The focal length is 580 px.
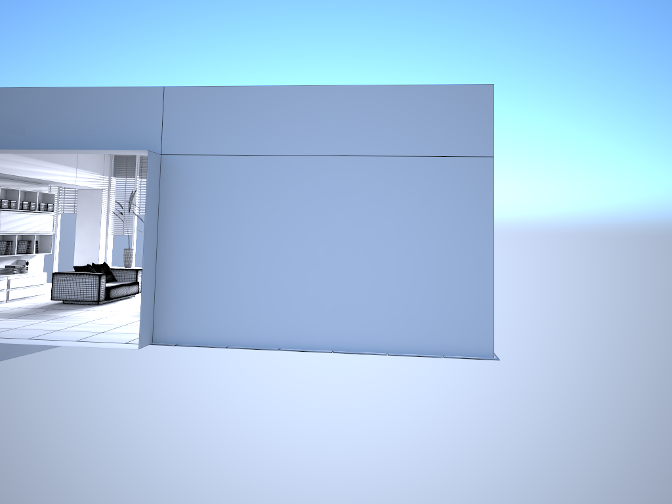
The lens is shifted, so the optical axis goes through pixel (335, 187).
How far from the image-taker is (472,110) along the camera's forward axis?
21.6ft

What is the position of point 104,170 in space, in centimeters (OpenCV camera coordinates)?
(-533, -40, 1328)

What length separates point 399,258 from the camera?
257 inches

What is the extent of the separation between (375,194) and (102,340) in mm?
3665

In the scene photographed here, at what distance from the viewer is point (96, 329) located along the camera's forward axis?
7575 mm

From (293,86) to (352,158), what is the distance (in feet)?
3.65

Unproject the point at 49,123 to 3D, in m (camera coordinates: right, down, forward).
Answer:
(-3.53, -0.79, 7.13)

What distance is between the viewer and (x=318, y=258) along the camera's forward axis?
6.63 meters

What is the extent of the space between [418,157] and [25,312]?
6.62 meters

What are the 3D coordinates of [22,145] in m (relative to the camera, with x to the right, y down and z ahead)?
(-3.87, -0.52, 7.14)

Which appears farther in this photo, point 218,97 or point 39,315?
point 39,315

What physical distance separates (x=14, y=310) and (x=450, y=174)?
7189mm

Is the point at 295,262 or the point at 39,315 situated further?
the point at 39,315

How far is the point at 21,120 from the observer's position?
717 centimetres

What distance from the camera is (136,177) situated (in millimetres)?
13450

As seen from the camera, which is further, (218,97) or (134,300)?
(134,300)

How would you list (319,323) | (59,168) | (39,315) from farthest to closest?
1. (59,168)
2. (39,315)
3. (319,323)

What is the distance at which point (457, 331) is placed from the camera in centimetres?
640

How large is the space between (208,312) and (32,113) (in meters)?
3.31

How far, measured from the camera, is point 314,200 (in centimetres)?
669

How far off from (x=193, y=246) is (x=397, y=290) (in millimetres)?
2432

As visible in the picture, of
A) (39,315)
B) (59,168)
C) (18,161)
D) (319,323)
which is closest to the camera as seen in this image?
(319,323)

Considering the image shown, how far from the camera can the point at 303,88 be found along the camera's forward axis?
6815 mm
